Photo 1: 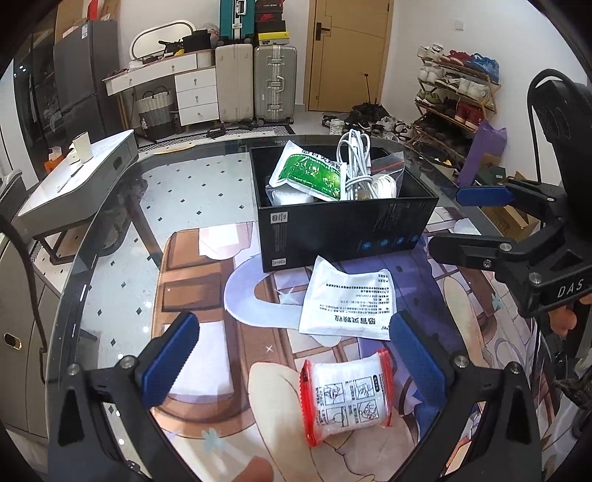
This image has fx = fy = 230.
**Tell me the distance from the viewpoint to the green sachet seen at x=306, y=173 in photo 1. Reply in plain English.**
The camera is 21.1 centimetres from the green sachet seen at x=306, y=173 in photo 1.

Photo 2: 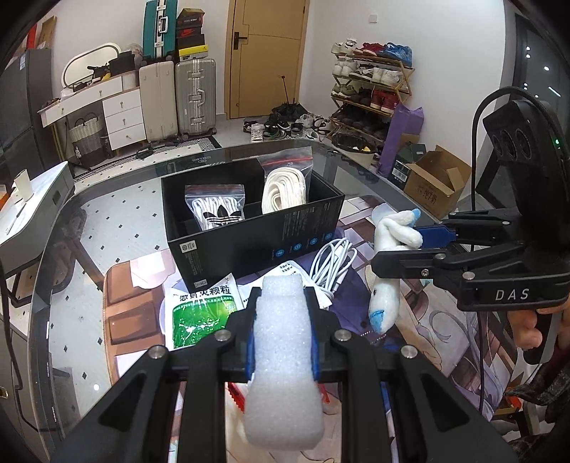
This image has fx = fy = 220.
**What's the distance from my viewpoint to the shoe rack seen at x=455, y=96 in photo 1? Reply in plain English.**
Approximately 106.7 centimetres.

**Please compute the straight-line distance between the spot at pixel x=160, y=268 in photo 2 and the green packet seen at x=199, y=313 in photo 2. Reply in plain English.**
8.5 centimetres or so.

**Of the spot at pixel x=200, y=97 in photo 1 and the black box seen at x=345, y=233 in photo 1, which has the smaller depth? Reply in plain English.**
The closer one is the black box seen at x=345, y=233 in photo 1.

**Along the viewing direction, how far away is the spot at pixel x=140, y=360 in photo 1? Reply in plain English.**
I'd say 6.0 centimetres.

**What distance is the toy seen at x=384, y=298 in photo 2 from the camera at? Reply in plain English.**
The toy seen at x=384, y=298 in photo 2 sits about 14.0 centimetres away.

